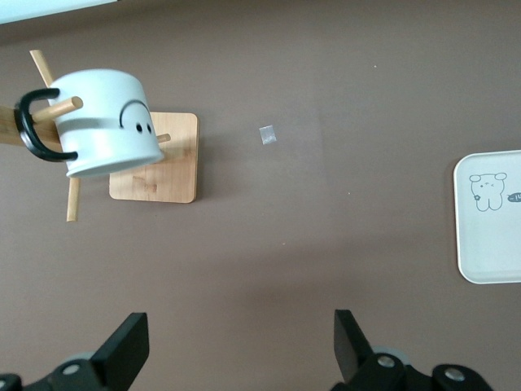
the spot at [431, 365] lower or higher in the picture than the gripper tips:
lower
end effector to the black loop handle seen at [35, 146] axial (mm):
106
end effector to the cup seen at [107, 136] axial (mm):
144
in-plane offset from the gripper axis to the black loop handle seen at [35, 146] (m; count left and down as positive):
(+0.180, -0.098)
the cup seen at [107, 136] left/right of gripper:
left
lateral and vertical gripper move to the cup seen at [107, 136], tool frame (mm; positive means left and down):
(+138, -110)
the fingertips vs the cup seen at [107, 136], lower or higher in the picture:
lower
